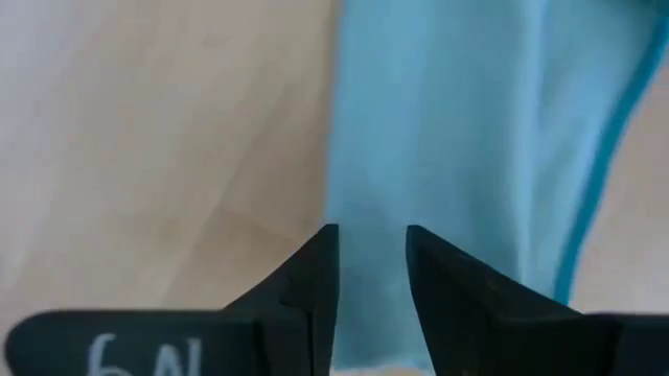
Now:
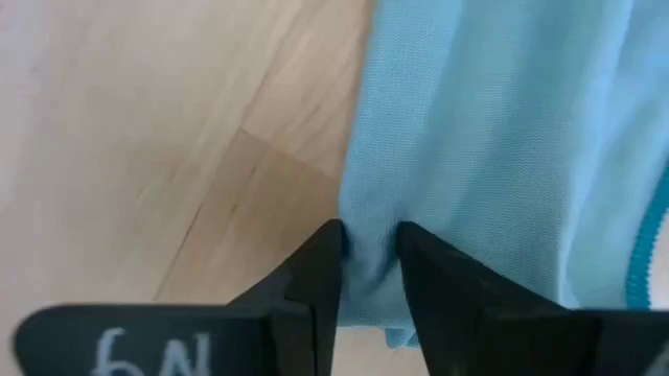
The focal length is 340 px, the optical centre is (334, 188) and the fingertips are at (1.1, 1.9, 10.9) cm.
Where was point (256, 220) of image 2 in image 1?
[233, 275]
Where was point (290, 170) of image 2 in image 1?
[262, 238]
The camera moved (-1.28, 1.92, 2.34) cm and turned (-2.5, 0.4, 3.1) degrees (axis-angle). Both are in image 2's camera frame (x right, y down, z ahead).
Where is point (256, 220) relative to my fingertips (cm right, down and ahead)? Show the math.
Match in image 1: (233, 275)
Lens distortion: small
Corrected for the turn = (233, 275) rotated by (2.5, -0.4, -3.1) degrees = (236, 265)
Shift in y = 265 - 220 = 45 px
Pixels from centre = 265 - 188 = 77 px
Depth = (focal length * move down - pixels from centre * move ahead) / shift = (340 * 1.92 - 77 * 2.34) / 45 = (652.8 - 180.18) / 45 = 472.62 / 45 = 10.5 cm
Right of the camera = (x - centre x) * depth / focal length = (256 - 334) * 10.5 / 340 = -2.4 cm
Down from the camera = (y - centre y) * depth / focal length = (220 - 188) * 10.5 / 340 = 1.0 cm
From the fingertips = (right, down, depth) - fingertips = (-2.4, 1.0, 10.5) - (1.1, 1.9, 10.9) = (-3.5, -0.9, -0.4) cm
Between the fingers? maybe
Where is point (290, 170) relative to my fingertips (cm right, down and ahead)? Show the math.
Match in image 1: (262, 238)
Lens distortion: small
Corrected for the turn = (262, 238) rotated by (2.5, -0.4, -3.1) degrees = (262, 227)
Shift in y = 227 - 170 = 57 px
Pixels from centre = 227 - 188 = 39 px
Depth = (focal length * move down - pixels from centre * move ahead) / shift = (340 * 1.92 - 39 * 2.34) / 57 = (652.8 - 91.26) / 57 = 561.54 / 57 = 9.9 cm
Right of the camera = (x - centre x) * depth / focal length = (290 - 334) * 9.9 / 340 = -1.3 cm
Down from the camera = (y - centre y) * depth / focal length = (170 - 188) * 9.9 / 340 = -0.5 cm
From the fingertips = (right, down, depth) - fingertips = (-1.3, -0.5, 9.9) - (1.1, 1.9, 10.9) = (-2.4, -2.4, -1.0) cm
Between the fingers? no
